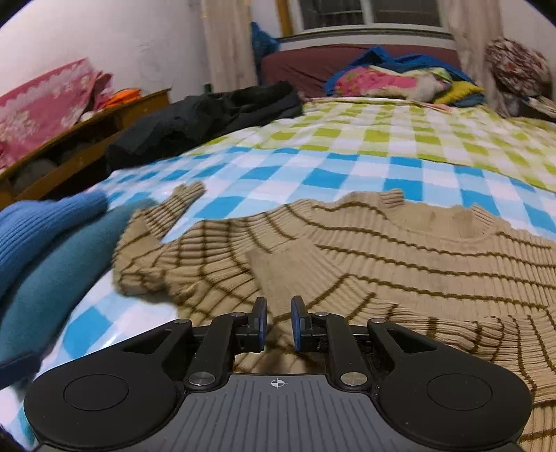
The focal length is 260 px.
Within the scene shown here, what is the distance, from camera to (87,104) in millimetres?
1005

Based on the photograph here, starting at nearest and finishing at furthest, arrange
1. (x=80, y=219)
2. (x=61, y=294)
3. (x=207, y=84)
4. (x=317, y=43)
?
(x=61, y=294)
(x=80, y=219)
(x=317, y=43)
(x=207, y=84)

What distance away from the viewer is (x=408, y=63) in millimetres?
1248

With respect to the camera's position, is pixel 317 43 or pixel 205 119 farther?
pixel 317 43

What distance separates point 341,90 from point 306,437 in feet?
5.99

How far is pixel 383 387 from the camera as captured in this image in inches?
1.98

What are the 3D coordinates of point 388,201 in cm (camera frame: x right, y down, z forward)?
(11.9, -4.3, 26.3)

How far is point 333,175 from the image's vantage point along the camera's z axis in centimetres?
36.9

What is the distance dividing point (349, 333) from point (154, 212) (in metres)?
0.29

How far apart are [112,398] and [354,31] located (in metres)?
2.29

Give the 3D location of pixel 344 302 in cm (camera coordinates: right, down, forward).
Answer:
(4.5, 4.2, 16.9)

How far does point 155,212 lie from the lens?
303 millimetres

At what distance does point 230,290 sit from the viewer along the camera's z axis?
0.20 m

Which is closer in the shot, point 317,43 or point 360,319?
point 360,319

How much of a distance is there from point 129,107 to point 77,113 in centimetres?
37.1

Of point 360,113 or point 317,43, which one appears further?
point 317,43

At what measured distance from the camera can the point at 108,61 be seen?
1.16 m

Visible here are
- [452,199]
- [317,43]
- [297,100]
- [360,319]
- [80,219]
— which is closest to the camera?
[360,319]

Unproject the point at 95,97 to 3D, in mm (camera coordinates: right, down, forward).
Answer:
(-1067, -832, 1054)

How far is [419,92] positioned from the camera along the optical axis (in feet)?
3.67

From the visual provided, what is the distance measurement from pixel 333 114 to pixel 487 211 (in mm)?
606

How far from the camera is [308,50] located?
64.27 inches

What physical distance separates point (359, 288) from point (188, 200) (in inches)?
10.76
